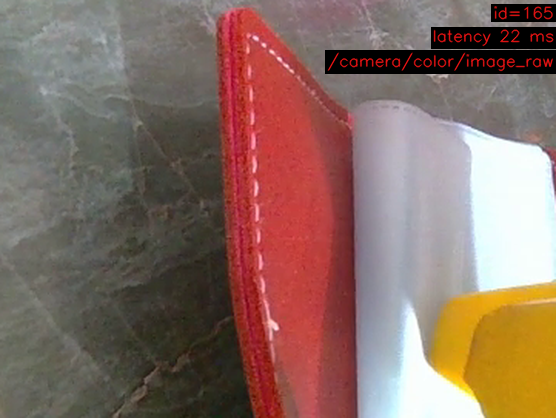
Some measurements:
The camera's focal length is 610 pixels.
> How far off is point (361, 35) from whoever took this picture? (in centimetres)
14.4 cm
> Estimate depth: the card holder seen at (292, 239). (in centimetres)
8.8 cm
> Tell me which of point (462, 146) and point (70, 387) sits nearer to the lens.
point (70, 387)
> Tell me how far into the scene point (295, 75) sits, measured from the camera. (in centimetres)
9.8 cm
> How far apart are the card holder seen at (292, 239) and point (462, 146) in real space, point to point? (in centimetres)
6.4 cm
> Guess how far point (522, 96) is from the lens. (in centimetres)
20.1 cm
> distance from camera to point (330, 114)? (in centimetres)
11.0 cm
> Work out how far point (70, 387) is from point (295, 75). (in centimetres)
5.7 cm
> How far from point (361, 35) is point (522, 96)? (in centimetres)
8.4 cm
